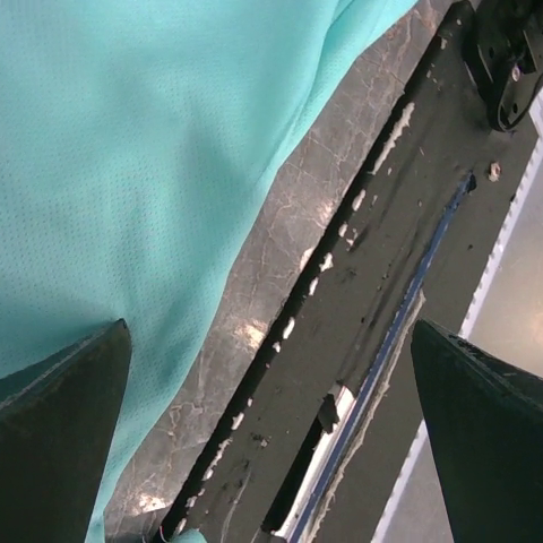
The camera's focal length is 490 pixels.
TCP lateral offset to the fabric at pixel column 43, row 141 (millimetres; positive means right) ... -60
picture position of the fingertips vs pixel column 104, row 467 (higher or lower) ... higher
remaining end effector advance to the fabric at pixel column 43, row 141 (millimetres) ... 30
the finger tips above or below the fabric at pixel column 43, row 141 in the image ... below
